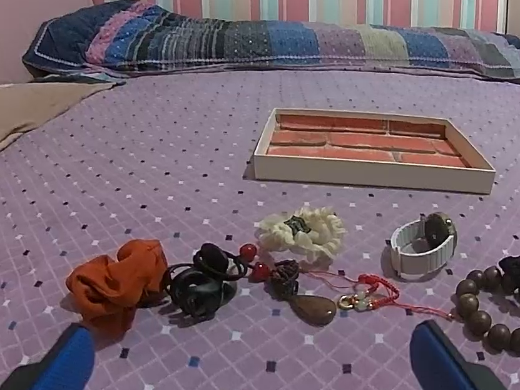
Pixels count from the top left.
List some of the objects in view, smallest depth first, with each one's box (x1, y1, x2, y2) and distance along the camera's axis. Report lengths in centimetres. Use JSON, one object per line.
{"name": "orange scrunchie", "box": [66, 239, 167, 337], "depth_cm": 23.9}
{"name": "red string bracelet", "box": [302, 271, 455, 320], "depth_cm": 29.3}
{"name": "cream scrunchie", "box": [257, 207, 346, 263], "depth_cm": 35.6}
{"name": "white watch", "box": [390, 213, 457, 280], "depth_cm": 35.7}

